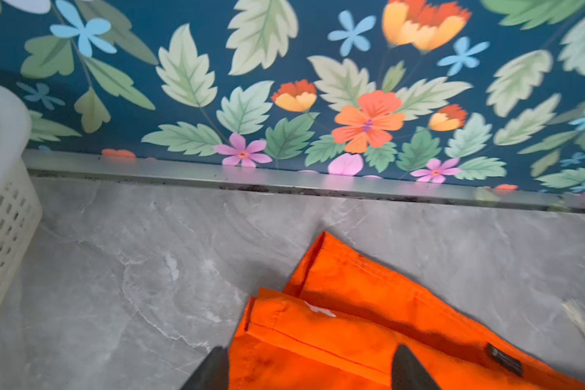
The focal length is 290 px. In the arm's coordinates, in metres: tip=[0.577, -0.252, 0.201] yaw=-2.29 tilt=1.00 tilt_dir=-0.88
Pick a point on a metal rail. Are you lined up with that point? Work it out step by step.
Metal rail: at (319, 183)
Going straight down, the gripper lands at: (261, 369)
Offset right in the image ≈ 0.055 m
Offset up in the image ≈ 0.183 m
Image right, in the arm's axes = (cos(yaw), sin(yaw)) = (cos(-2.29), sin(-2.29)) = (-0.659, -0.752)
Image up, in the arm's axes = (-sin(yaw), cos(yaw)) = (0.752, -0.659)
Move = offset right × image right + offset up × image up = 0.055 × (-0.659, -0.752) + 0.183 × (0.752, -0.659) = (0.101, -0.162) m
Goal = tip + move = (0.577, -0.252) + (0.101, -0.162) = (0.678, -0.414) m
Length of the move = √(0.101² + (-0.162)²) = 0.191 m
Lined up (within 0.02 m)? 0.191 ≥ 0.02, so no
